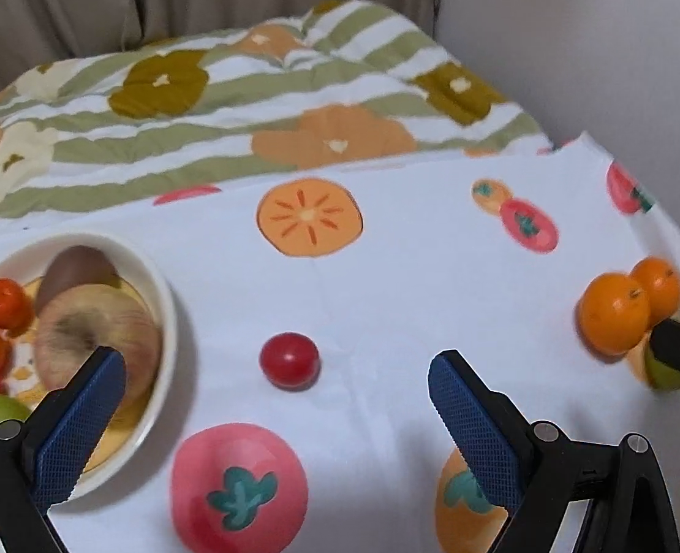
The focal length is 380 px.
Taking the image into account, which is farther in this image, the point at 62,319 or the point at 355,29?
the point at 355,29

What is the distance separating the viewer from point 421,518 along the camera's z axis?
17.4 cm

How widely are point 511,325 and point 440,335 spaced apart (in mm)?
57

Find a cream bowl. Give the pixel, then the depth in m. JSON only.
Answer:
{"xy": [165, 299], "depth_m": 0.202}

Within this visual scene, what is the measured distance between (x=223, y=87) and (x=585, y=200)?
681 millimetres

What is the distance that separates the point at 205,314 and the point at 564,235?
0.31 m

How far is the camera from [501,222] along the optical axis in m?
0.31

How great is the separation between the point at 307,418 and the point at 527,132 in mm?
671

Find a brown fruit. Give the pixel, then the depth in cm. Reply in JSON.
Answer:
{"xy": [79, 268], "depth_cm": 20.3}

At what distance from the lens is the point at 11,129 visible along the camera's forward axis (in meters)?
0.60

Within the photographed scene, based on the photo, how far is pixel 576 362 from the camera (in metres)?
0.23

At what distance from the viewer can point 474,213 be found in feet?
1.02

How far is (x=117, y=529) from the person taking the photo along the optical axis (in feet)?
0.49

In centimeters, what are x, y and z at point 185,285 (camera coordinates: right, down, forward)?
(-10.7, 0.7, 24.9)

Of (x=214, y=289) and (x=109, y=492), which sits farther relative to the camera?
(x=214, y=289)

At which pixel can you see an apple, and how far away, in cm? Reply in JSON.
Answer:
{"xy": [98, 336], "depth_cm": 15.3}

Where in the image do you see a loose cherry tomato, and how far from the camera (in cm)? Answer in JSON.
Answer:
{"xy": [289, 360], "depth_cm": 20.1}

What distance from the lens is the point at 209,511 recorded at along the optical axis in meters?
0.17

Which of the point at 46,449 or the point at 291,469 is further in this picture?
the point at 291,469

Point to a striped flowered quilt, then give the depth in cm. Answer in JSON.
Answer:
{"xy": [171, 127], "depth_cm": 64.9}

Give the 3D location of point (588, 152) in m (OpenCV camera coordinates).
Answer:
(0.302, -0.135, 0.360)

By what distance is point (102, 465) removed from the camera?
0.15m
